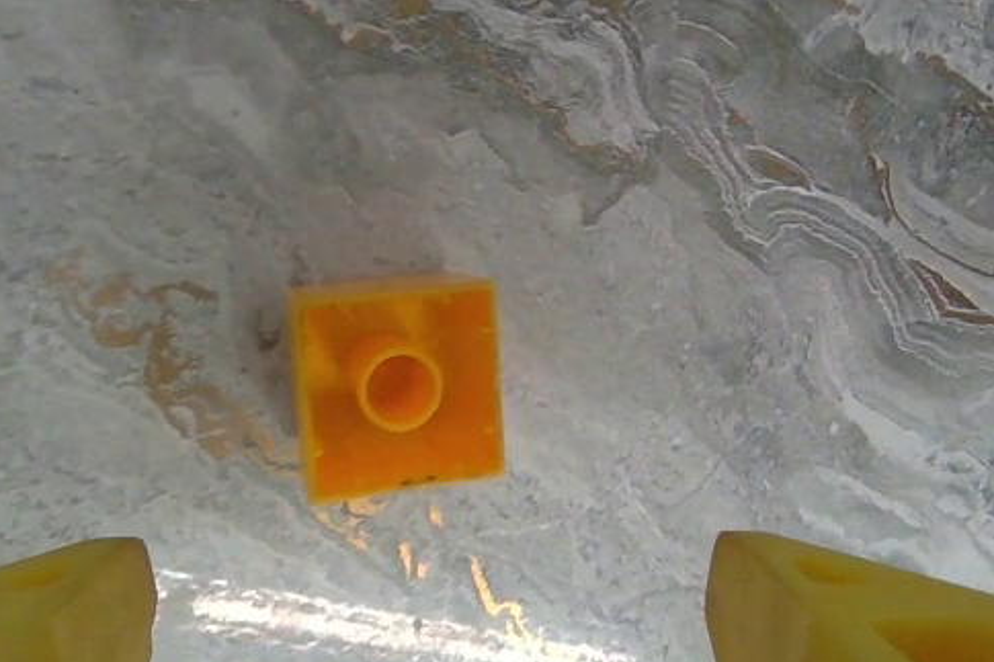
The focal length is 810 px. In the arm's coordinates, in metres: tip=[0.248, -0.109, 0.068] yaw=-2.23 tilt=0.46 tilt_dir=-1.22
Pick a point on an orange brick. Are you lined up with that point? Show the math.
Orange brick: pixel (398, 386)
Spot straight below the gripper: (373, 492)
Offset right in the picture ≈ 0.004 m
Offset up in the picture ≈ 0.016 m
Picture right, in the arm's axes = (cos(yaw), sin(yaw)) = (cos(-2.23), sin(-2.23)) = (-0.612, -0.790)
Picture up, in the arm's axes = (-sin(yaw), cos(yaw)) = (0.790, -0.612)
Move = offset right * picture right + offset up * picture up = 0.004 * (-0.612, -0.790) + 0.016 * (0.790, -0.612) = (0.010, -0.013) m
Target = tip + move = (0.248, -0.109) + (0.010, -0.013) = (0.258, -0.122) m
Distance to move = sqrt(0.010^2 + (-0.013)^2) = 0.016 m
Lined up (within 0.02 m)? 0.016 < 0.02, so yes
